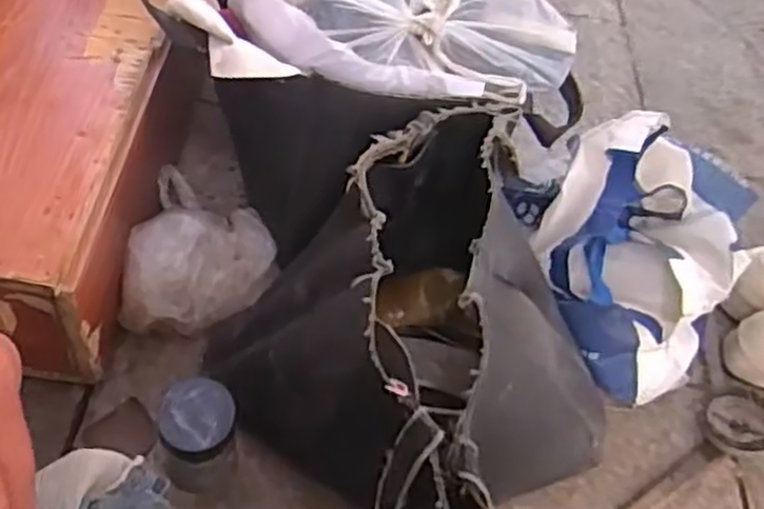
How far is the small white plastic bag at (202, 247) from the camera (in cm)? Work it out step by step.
Opposite edges: (176, 167), (176, 334)
Actual span ≈ 16.6 cm
Apparent span = 334 − 167 = 167 px
Focal length ≈ 770 px
Depth = focal length × actual span ÷ apparent span = 770 × 16.6 ÷ 167 = 76.5 cm
